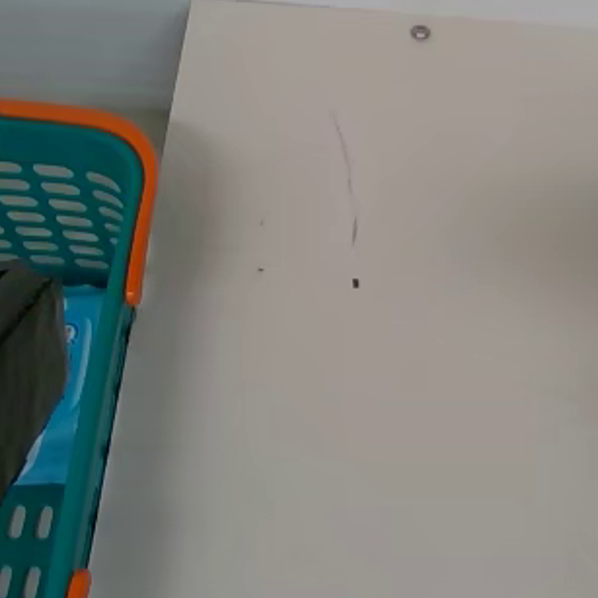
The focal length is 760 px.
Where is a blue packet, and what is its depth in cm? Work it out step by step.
Position in the image: (47, 464)
Edge pixels: (40, 484), (90, 287)
Apparent size = √((90 - 40)² + (484 - 287)²) = 203 px
Actual size ≈ 13.5 cm
Depth = focal length × actual size / apparent size = 760 × 13.5 / 203 = 50.5 cm
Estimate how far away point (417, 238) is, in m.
0.479
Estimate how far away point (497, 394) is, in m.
0.435
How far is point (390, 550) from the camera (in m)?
0.388
